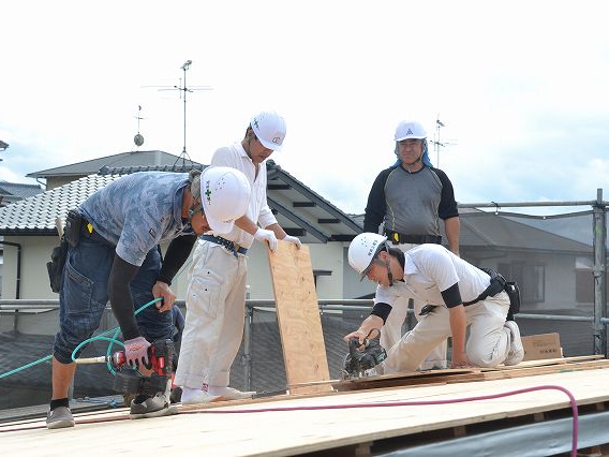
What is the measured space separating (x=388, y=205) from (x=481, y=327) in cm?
123

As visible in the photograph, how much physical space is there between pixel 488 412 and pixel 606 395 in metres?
0.87

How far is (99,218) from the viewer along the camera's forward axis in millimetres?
4051

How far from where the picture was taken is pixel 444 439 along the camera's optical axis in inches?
113

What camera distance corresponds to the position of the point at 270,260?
5588 millimetres

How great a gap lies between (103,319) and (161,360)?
4.11 m

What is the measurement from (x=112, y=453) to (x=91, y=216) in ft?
5.86

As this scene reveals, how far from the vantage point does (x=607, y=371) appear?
529cm

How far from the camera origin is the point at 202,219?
388 centimetres

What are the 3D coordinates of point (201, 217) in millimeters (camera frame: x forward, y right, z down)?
(3874, -478, -52)

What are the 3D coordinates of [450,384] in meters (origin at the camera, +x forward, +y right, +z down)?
(4.57, 0.79, 0.85)

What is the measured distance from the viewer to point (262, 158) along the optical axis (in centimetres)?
538

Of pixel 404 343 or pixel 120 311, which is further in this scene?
pixel 404 343

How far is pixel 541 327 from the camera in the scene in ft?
27.2

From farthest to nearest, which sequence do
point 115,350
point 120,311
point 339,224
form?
point 339,224 → point 115,350 → point 120,311

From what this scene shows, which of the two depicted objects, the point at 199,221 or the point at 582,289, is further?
the point at 582,289

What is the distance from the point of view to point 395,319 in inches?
248

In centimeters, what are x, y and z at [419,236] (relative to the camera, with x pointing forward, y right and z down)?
(635, 87, 6)

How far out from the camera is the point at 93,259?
4.05 m

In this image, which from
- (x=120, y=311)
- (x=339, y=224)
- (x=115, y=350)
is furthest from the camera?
(x=339, y=224)

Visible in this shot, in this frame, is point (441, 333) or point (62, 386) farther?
point (441, 333)

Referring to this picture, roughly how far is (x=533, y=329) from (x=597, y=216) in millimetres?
1279

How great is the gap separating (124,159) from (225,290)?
2607cm
